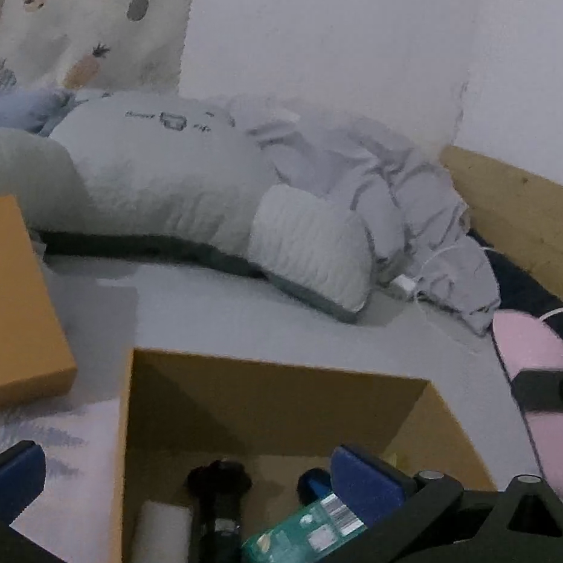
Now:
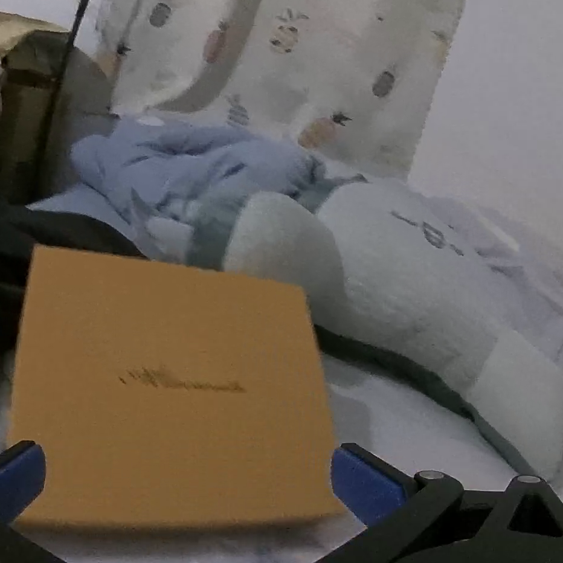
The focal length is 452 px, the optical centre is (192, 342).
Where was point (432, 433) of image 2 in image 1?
[216, 297]
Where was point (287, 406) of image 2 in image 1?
[1, 291]
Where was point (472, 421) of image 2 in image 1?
[266, 280]
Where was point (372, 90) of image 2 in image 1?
[127, 17]
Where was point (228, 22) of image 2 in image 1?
out of view
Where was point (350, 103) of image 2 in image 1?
[108, 35]
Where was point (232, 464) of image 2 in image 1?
out of view
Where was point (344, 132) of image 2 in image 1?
[106, 64]
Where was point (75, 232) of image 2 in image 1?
out of view
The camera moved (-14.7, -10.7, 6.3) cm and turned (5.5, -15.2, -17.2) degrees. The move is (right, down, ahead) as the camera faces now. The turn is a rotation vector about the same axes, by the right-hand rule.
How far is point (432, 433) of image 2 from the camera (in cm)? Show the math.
Same point in image 1: (216, 297)
Lens distortion: too large to triangulate
Estimated depth ~ 64.3 cm
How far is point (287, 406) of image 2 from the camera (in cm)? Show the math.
Same point in image 1: (1, 291)
Lens distortion: too large to triangulate
Estimated depth ~ 41.1 cm
